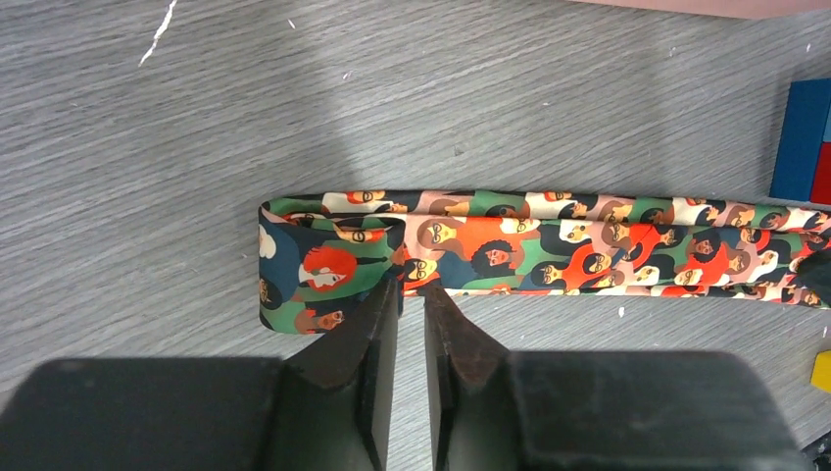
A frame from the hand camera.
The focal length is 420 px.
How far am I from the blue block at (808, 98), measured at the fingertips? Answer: Estimated at 24.1 cm.
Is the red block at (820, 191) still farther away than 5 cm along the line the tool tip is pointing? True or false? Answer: True
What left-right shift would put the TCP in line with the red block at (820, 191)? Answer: Looks like 21.8 cm right.
